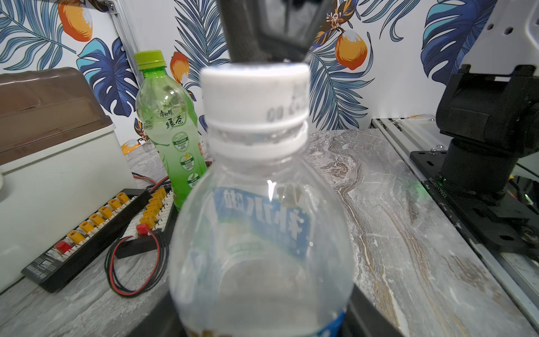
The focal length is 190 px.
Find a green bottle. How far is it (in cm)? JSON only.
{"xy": [165, 109], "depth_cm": 22.1}
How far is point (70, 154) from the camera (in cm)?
26.4
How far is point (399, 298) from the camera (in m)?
0.178
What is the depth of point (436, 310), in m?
0.168
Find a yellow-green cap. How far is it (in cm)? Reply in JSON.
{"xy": [148, 59], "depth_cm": 21.1}
